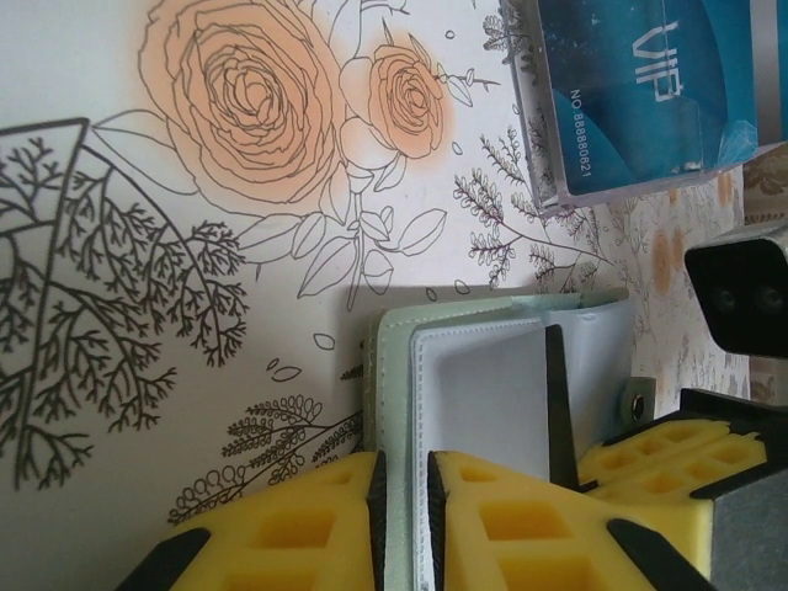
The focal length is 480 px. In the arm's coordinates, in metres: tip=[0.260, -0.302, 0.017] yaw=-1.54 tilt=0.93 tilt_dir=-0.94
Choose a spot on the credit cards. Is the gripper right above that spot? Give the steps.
Credit cards: at (628, 86)
Going straight down, the gripper lands at: (367, 460)
Error right in the image ≈ 0.081 m
Error up in the image ≈ 0.097 m
Image right, in the arm's axes = (cos(yaw), sin(yaw)) = (cos(-1.54), sin(-1.54)) = (0.031, -1.000)
Image up, in the arm's axes = (-sin(yaw), cos(yaw)) = (1.000, 0.031)
Move = error right × image right + error up × image up = 0.081 × (0.031, -1.000) + 0.097 × (1.000, 0.031) = (0.100, -0.078) m
Goal = tip + move = (0.260, -0.302) + (0.100, -0.078) = (0.360, -0.380) m
Distance to move = √(0.100² + (-0.078)²) = 0.127 m
Lined up (within 0.02 m)? 0.127 ≥ 0.02, so no
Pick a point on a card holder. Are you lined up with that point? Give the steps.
Card holder: at (480, 388)
Going straight down, the gripper lands at: (367, 460)
Error right in the image ≈ 0.036 m
Error up in the image ≈ 0.011 m
Image right, in the arm's axes = (cos(yaw), sin(yaw)) = (cos(-1.54), sin(-1.54)) = (0.031, -1.000)
Image up, in the arm's axes = (-sin(yaw), cos(yaw)) = (1.000, 0.031)
Move = error right × image right + error up × image up = 0.036 × (0.031, -1.000) + 0.011 × (1.000, 0.031) = (0.012, -0.036) m
Goal = tip + move = (0.260, -0.302) + (0.012, -0.036) = (0.272, -0.338) m
Distance to move = √(0.012² + (-0.036)²) = 0.038 m
Lined up (within 0.02 m)? 0.038 ≥ 0.02, so no
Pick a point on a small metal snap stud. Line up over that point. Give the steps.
Small metal snap stud: at (637, 400)
Going straight down, the gripper lands at: (367, 460)
Error right in the image ≈ 0.143 m
Error up in the image ≈ -0.008 m (measured in the arm's xy plane; from this camera angle, the point appears above the landing spot)
Image right, in the arm's axes = (cos(yaw), sin(yaw)) = (cos(-1.54), sin(-1.54)) = (0.031, -1.000)
Image up, in the arm's axes = (-sin(yaw), cos(yaw)) = (1.000, 0.031)
Move = error right × image right + error up × image up = 0.143 × (0.031, -1.000) + (-0.008) × (1.000, 0.031) = (-0.004, -0.143) m
Goal = tip + move = (0.260, -0.302) + (-0.004, -0.143) = (0.256, -0.445) m
Distance to move = √((-0.004)² + (-0.143)²) = 0.143 m
Lined up to begin with (within 0.02 m)? 0.143 ≥ 0.02, so no
